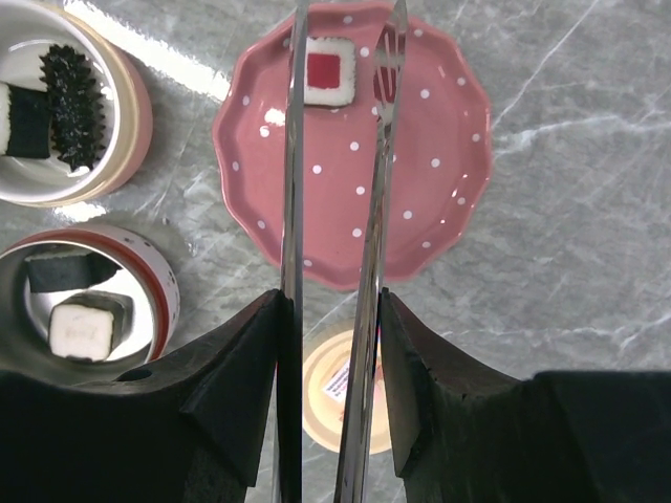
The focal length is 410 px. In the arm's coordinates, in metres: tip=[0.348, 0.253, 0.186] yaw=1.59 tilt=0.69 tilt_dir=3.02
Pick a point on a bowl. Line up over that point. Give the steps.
Bowl: at (31, 26)
Where the gripper would land: (313, 232)
Error right in the picture ≈ -0.163 m
Error up in the picture ≈ 0.128 m
Picture right, in the arm's axes = (cos(yaw), sin(yaw)) = (cos(1.59), sin(1.59)) = (-0.019, 1.000)
Picture up, in the arm's axes = (-sin(yaw), cos(yaw)) = (-1.000, -0.019)
Move = error right × picture right + error up × picture up = -0.163 × (-0.019, 1.000) + 0.128 × (-1.000, -0.019) = (-0.125, -0.165) m
New position = tip + move = (0.348, 0.253) + (-0.125, -0.165) = (0.223, 0.088) m
Length of the move = √((-0.125)² + (-0.165)²) = 0.207 m
Already lined up (within 0.02 m)? 0.207 ≥ 0.02, so no
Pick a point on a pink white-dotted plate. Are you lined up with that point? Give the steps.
Pink white-dotted plate: at (444, 144)
Where the gripper would land: (313, 232)
Error right in the picture ≈ 0.098 m
Error up in the picture ≈ 0.064 m
Picture right, in the arm's axes = (cos(yaw), sin(yaw)) = (cos(1.59), sin(1.59)) = (-0.019, 1.000)
Picture up, in the arm's axes = (-sin(yaw), cos(yaw)) = (-1.000, -0.019)
Move = error right × picture right + error up × picture up = 0.098 × (-0.019, 1.000) + 0.064 × (-1.000, -0.019) = (-0.066, 0.097) m
New position = tip + move = (0.348, 0.253) + (-0.066, 0.097) = (0.282, 0.350) m
Length of the move = √((-0.066)² + 0.097²) = 0.117 m
Lined up (within 0.02 m)? 0.117 ≥ 0.02, so no
